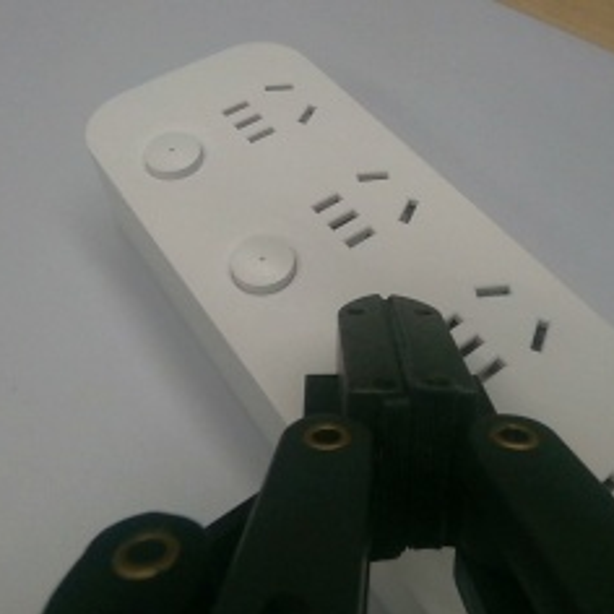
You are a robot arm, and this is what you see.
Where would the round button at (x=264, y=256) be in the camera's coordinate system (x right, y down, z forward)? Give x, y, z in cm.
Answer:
(-1.2, -1.2, 12.3)
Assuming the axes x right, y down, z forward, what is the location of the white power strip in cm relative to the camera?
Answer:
(-0.7, -2.2, 13.1)
